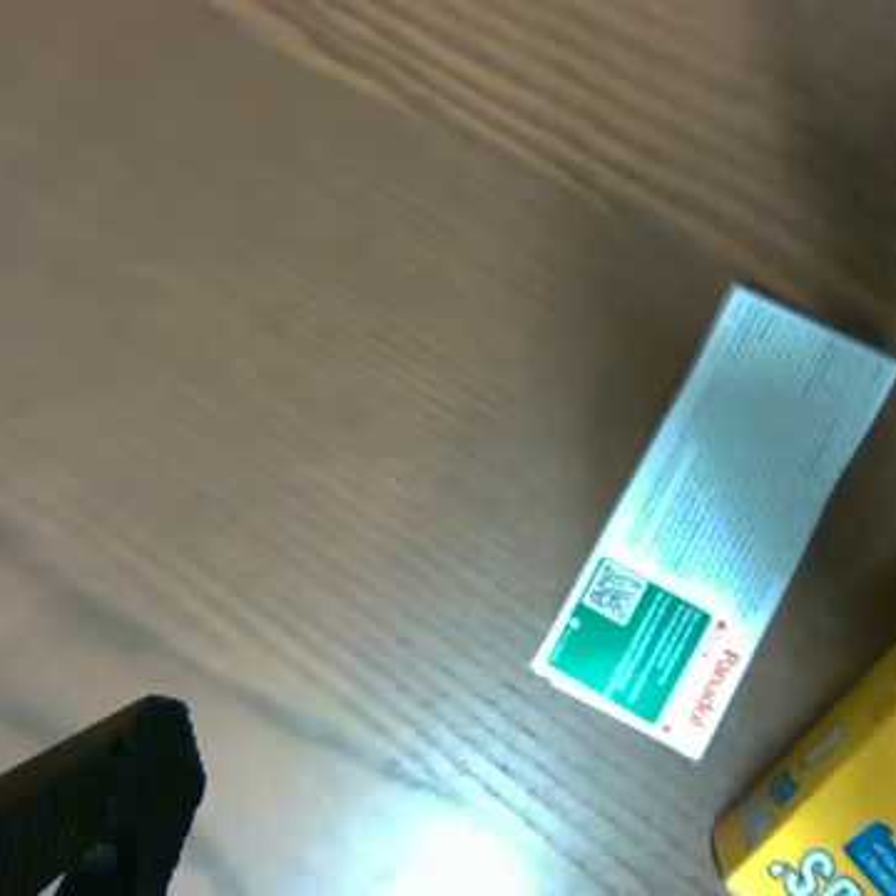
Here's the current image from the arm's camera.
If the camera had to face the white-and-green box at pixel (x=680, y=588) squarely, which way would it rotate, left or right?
right
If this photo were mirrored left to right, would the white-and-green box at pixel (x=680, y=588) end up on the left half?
yes
